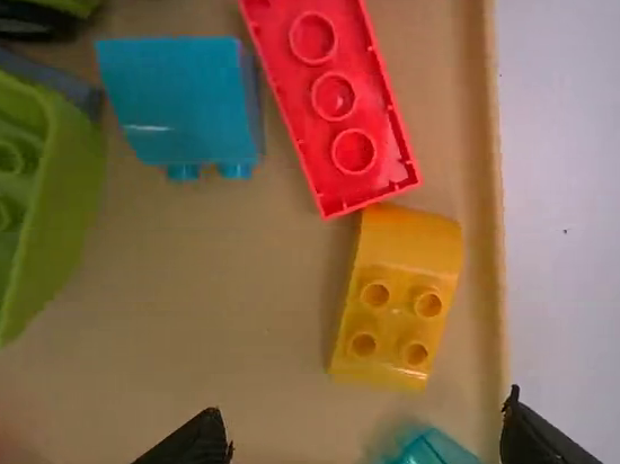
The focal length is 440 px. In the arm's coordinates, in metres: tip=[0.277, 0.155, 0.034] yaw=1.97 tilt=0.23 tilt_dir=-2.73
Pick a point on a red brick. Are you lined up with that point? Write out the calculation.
Red brick: pixel (329, 97)
Where the gripper would land: (364, 352)
Offset right in the image ≈ -0.009 m
Offset up in the image ≈ 0.074 m
Image right, in the arm's axes = (cos(yaw), sin(yaw)) = (cos(1.97), sin(1.97)) = (-0.389, 0.921)
Image up, in the arm's axes = (-sin(yaw), cos(yaw)) = (-0.921, -0.389)
Move = offset right × image right + offset up × image up = -0.009 × (-0.389, 0.921) + 0.074 × (-0.921, -0.389) = (-0.065, -0.037) m
Goal = tip + move = (0.277, 0.155) + (-0.065, -0.037) = (0.212, 0.118) m
Distance to move = √((-0.065)² + (-0.037)²) = 0.075 m
Lined up (within 0.02 m)? 0.075 ≥ 0.02, so no
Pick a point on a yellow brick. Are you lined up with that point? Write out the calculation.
Yellow brick: pixel (393, 300)
Where the gripper would land: (364, 352)
Offset right in the image ≈ 0.009 m
Offset up in the image ≈ 0.017 m
Image right, in the arm's axes = (cos(yaw), sin(yaw)) = (cos(1.97), sin(1.97)) = (-0.389, 0.921)
Image up, in the arm's axes = (-sin(yaw), cos(yaw)) = (-0.921, -0.389)
Move = offset right × image right + offset up × image up = 0.009 × (-0.389, 0.921) + 0.017 × (-0.921, -0.389) = (-0.019, 0.002) m
Goal = tip + move = (0.277, 0.155) + (-0.019, 0.002) = (0.258, 0.157) m
Distance to move = √((-0.019)² + 0.002²) = 0.019 m
Lined up (within 0.02 m)? 0.019 < 0.02, so yes
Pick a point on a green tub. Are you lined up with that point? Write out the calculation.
Green tub: pixel (54, 221)
Where the gripper would land: (364, 352)
Offset right in the image ≈ -0.076 m
Offset up in the image ≈ 0.043 m
Image right, in the arm's axes = (cos(yaw), sin(yaw)) = (cos(1.97), sin(1.97)) = (-0.389, 0.921)
Image up, in the arm's axes = (-sin(yaw), cos(yaw)) = (-0.921, -0.389)
Move = offset right × image right + offset up × image up = -0.076 × (-0.389, 0.921) + 0.043 × (-0.921, -0.389) = (-0.010, -0.087) m
Goal = tip + move = (0.277, 0.155) + (-0.010, -0.087) = (0.267, 0.068) m
Distance to move = √((-0.010)² + (-0.087)²) = 0.088 m
Lined up (within 0.02 m)? 0.088 ≥ 0.02, so no
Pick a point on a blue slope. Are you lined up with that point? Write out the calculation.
Blue slope: pixel (178, 97)
Where the gripper would land: (364, 352)
Offset right in the image ≈ -0.045 m
Offset up in the image ≈ 0.072 m
Image right, in the arm's axes = (cos(yaw), sin(yaw)) = (cos(1.97), sin(1.97)) = (-0.389, 0.921)
Image up, in the arm's axes = (-sin(yaw), cos(yaw)) = (-0.921, -0.389)
Move = offset right × image right + offset up × image up = -0.045 × (-0.389, 0.921) + 0.072 × (-0.921, -0.389) = (-0.049, -0.069) m
Goal = tip + move = (0.277, 0.155) + (-0.049, -0.069) = (0.228, 0.086) m
Distance to move = √((-0.049)² + (-0.069)²) = 0.085 m
Lined up (within 0.02 m)? 0.085 ≥ 0.02, so no
